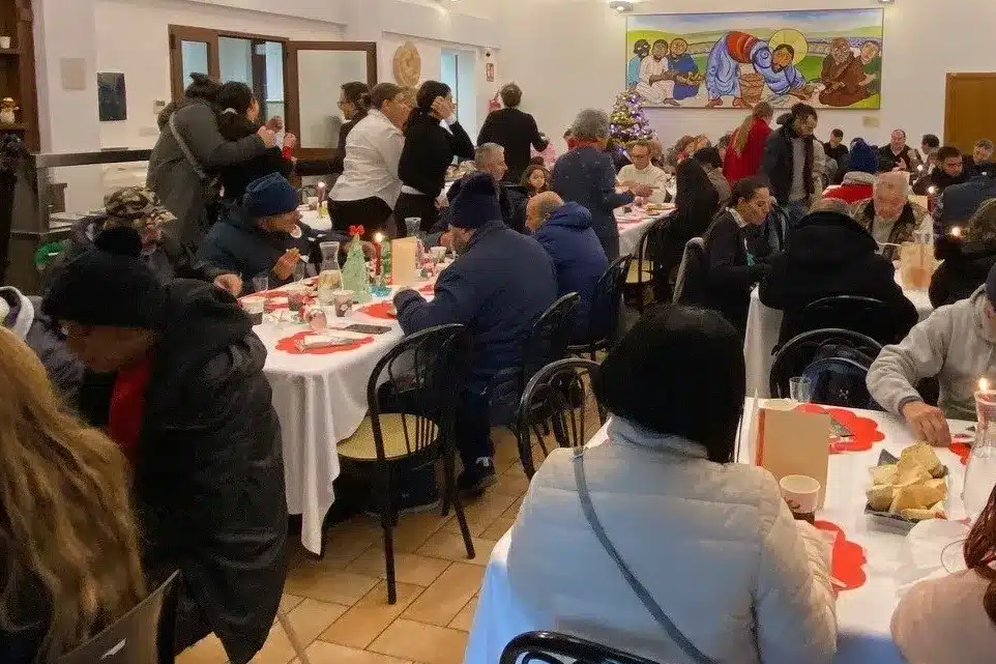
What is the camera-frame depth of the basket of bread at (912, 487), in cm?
202.1
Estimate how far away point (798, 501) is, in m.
1.954
